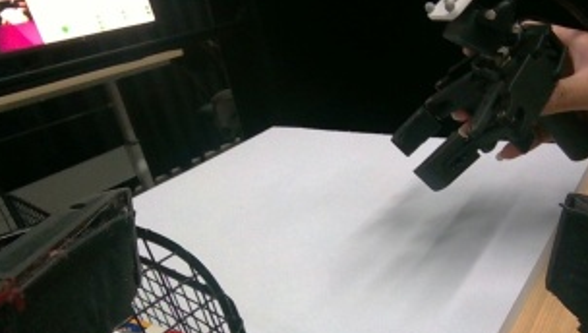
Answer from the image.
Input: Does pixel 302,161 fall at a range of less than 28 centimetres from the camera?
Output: no
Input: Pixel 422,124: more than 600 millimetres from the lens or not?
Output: no
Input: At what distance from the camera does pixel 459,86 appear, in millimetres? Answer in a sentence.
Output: Looking through the camera, pixel 459,86 is about 335 millimetres away.
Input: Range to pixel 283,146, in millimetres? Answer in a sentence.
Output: Pixel 283,146 is at a depth of 673 millimetres.
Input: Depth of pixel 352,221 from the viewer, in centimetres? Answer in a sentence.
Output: Pixel 352,221 sits 41.2 centimetres from the camera.
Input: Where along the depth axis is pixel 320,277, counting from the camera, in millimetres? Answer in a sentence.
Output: The range from the camera to pixel 320,277 is 340 millimetres.
